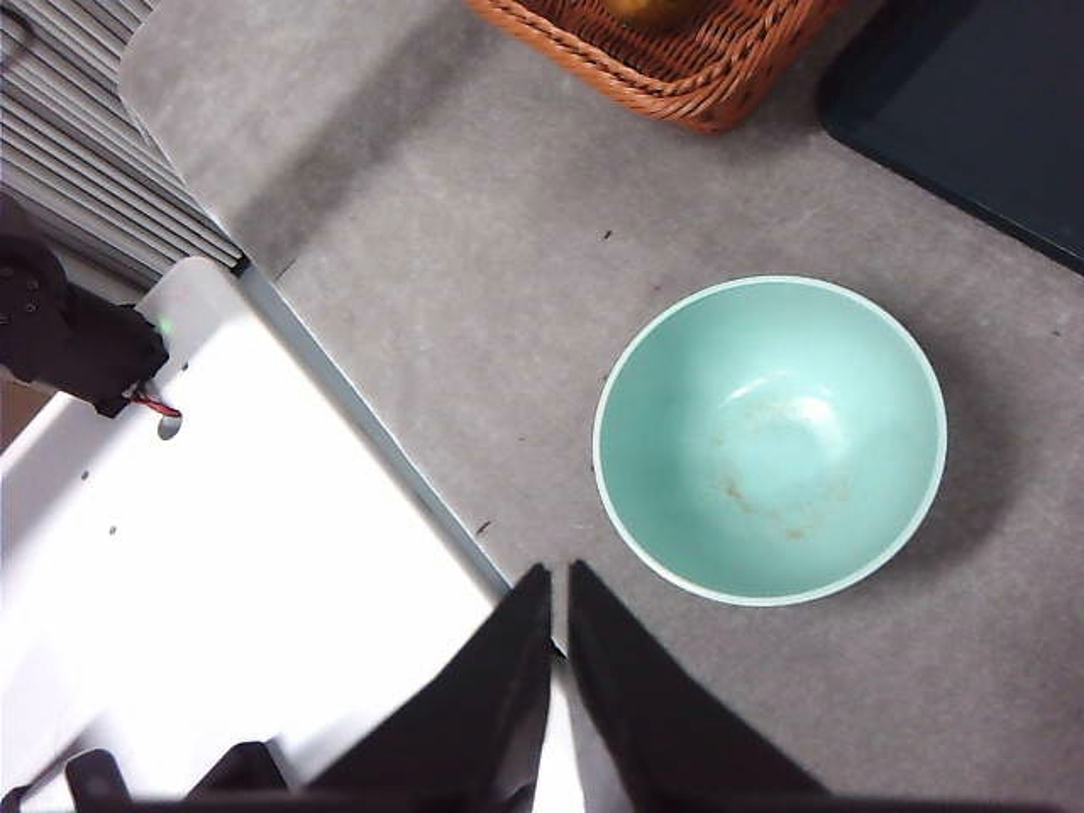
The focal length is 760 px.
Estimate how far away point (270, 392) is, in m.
0.434
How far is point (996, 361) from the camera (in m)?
0.297
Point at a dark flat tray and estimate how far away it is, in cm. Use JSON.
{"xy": [966, 110], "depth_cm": 32.8}
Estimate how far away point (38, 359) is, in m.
0.402
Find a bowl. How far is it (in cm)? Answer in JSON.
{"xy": [773, 436], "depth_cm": 31.8}
